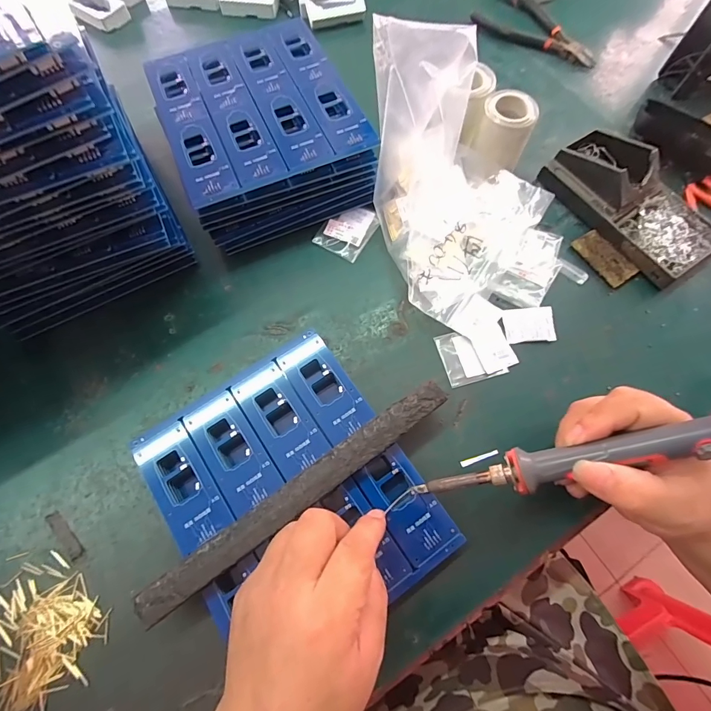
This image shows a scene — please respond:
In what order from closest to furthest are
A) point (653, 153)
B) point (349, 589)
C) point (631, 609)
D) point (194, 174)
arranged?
point (349, 589)
point (194, 174)
point (653, 153)
point (631, 609)

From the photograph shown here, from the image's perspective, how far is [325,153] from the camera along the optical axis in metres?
0.314

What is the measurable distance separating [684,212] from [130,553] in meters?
0.555

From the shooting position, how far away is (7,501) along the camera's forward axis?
28.4cm

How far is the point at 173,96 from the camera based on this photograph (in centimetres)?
34.4

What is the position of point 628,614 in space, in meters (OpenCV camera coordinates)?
(0.662, 0.630, 0.913)

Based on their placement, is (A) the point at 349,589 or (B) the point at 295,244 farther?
(B) the point at 295,244

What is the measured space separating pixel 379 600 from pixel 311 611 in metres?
0.053

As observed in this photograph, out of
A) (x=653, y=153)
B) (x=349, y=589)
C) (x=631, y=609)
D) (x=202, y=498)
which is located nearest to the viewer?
(x=349, y=589)

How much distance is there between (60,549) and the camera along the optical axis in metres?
0.272

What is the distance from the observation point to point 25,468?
290mm

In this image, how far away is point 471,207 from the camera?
36.0cm

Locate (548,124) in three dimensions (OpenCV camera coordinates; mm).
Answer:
(211, -252, 416)

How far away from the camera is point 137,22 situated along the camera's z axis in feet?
1.573

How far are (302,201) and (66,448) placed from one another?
0.923 ft

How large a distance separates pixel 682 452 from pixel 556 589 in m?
0.269

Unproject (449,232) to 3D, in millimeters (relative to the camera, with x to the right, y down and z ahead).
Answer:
(84, -110, 339)

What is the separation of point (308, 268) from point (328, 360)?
0.331ft

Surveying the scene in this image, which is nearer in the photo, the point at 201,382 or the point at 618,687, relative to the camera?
the point at 201,382

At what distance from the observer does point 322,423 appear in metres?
0.284

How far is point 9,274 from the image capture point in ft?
0.890

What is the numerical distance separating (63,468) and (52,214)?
18.7 centimetres
